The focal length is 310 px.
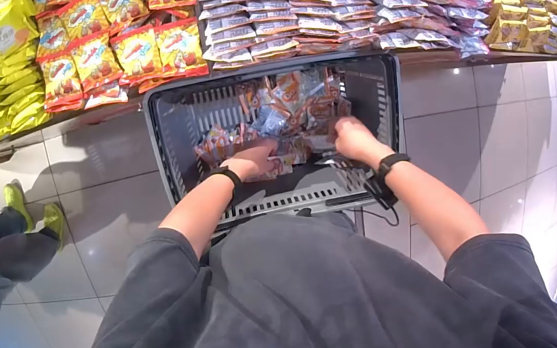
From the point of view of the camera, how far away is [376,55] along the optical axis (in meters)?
0.537

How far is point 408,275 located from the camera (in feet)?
1.044

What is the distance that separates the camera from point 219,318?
264 mm

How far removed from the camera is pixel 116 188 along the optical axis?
134.1 cm

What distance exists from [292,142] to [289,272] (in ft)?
1.564

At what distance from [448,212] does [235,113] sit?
0.564 m

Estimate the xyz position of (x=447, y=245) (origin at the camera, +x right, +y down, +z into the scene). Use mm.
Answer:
(237, 99, 380)

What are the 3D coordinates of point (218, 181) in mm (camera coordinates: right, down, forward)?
(-100, 13, 509)

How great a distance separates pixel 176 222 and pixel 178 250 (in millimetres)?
51

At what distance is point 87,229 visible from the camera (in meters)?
1.313

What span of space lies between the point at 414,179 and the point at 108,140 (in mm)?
1262

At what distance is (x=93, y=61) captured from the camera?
0.414 metres

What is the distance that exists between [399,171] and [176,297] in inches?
15.04

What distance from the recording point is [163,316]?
0.849 ft

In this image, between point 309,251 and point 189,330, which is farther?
point 309,251

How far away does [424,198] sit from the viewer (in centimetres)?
41.3

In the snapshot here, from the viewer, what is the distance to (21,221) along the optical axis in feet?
3.676

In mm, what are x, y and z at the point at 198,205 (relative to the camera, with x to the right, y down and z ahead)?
(-119, 47, 449)

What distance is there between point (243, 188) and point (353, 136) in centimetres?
30.8
